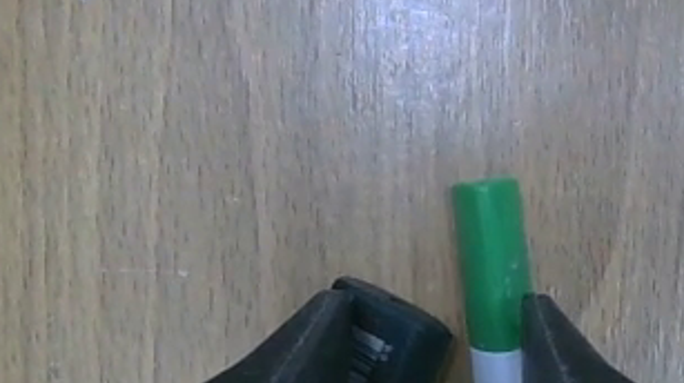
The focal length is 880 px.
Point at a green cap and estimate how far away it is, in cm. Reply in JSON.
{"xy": [493, 252], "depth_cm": 15.6}
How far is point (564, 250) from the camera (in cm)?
16.4
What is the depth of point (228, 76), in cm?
16.4
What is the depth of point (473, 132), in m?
0.163
